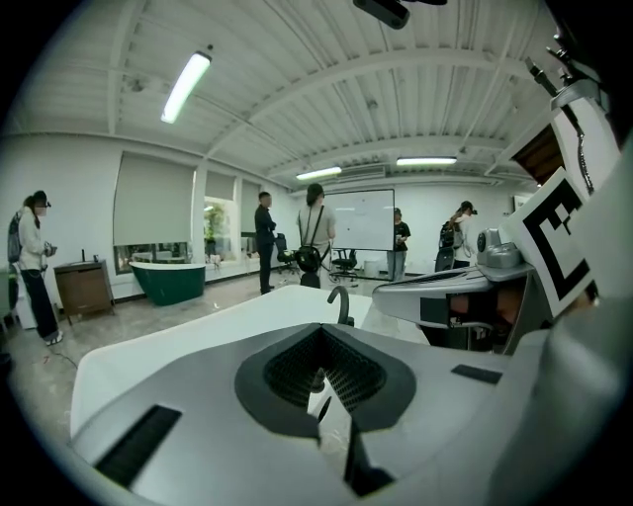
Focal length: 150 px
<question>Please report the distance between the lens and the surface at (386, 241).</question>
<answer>2.00 meters</answer>
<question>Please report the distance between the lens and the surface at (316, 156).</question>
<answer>2.96 meters</answer>
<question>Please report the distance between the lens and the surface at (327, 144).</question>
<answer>2.61 meters</answer>
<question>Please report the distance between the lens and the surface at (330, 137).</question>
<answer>2.38 meters</answer>
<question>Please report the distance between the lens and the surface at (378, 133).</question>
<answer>2.15 meters</answer>
